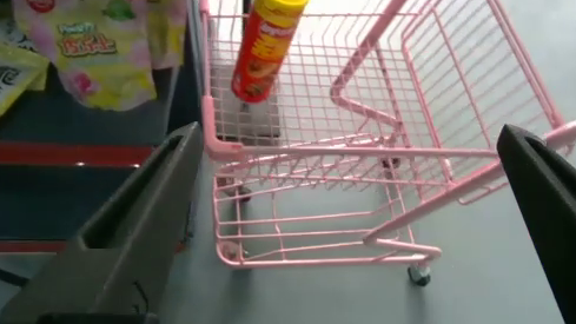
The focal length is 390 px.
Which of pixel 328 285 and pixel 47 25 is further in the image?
pixel 328 285

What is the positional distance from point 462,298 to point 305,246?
526mm

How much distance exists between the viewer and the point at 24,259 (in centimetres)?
103.1

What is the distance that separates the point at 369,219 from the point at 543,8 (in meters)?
1.664

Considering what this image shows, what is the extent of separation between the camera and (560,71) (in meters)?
1.764

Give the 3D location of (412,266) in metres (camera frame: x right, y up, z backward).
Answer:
(0.387, -0.324, -1.183)

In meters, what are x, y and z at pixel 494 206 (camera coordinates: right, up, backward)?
(0.744, -0.162, -1.352)

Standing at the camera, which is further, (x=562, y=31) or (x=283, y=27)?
(x=562, y=31)

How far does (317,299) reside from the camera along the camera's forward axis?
1136mm

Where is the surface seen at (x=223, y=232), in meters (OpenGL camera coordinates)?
(-0.179, -0.199, -1.125)

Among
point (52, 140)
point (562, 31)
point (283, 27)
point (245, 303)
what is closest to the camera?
point (283, 27)

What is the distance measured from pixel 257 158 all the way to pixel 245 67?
0.162 meters

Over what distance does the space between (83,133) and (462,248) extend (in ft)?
3.758

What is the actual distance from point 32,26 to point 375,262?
1.002 metres

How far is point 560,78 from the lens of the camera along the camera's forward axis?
1743mm

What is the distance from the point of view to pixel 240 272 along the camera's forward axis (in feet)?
3.734

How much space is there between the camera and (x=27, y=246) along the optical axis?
3.220 ft

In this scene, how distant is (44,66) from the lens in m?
0.696

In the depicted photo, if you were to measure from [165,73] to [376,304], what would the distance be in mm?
870

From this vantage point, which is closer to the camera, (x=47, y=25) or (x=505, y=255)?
(x=47, y=25)

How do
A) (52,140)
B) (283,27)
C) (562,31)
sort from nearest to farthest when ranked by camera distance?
(283,27) → (52,140) → (562,31)

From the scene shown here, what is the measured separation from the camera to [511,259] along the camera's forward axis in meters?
1.275

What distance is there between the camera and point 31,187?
1012 millimetres
